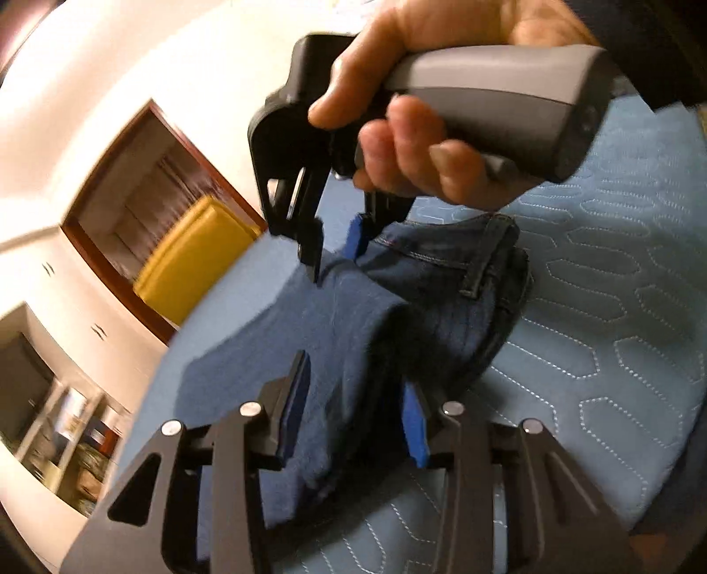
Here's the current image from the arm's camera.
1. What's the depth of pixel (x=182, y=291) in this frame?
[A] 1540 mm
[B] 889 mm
A
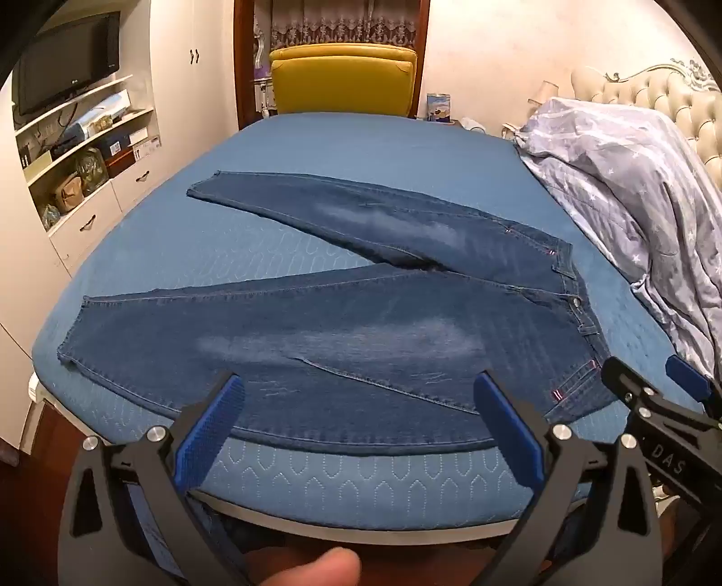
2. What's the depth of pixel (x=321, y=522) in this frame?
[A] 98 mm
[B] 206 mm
B
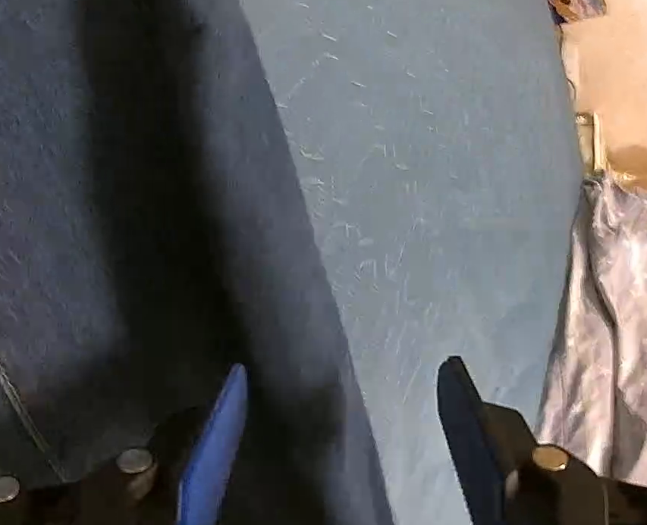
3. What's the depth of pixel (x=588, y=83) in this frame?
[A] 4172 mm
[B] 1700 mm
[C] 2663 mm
B
